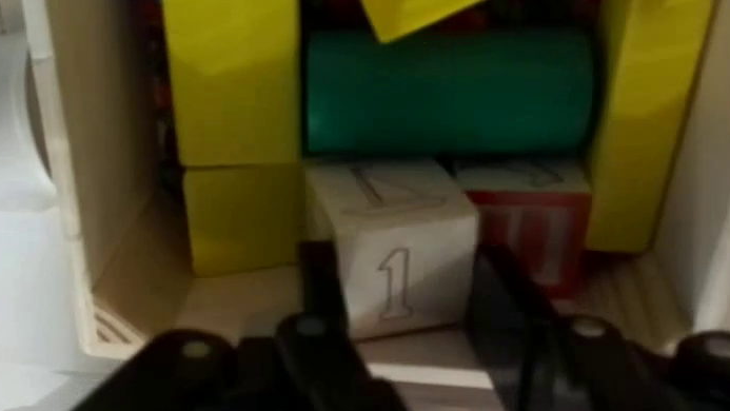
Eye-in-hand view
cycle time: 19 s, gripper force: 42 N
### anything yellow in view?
Yes, several yellow blocks.

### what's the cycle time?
19 s

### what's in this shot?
A dark gripper is around a white block marked with a 1, inside a light wooden box that also holds yellow blocks, a green cylinder and a red-and-white block.

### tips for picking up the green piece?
Grip it firmly across its curved sides so it doesn't roll, and watch for the blocks packed around it.

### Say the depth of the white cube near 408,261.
16.5 centimetres

